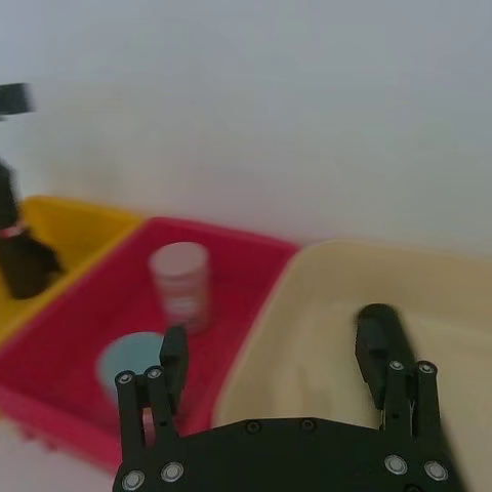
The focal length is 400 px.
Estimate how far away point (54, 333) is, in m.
0.346
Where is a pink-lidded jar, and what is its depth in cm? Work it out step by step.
Location: (177, 265)
Edge pixels: (157, 287), (208, 287)
Size in pixels = 208 − 157 = 51 px
Actual size ≈ 4.7 cm
Depth = focal length × actual size / size in pixels = 400 × 4.7 / 51 = 36.9 cm
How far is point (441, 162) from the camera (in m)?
0.349
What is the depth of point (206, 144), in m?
0.420
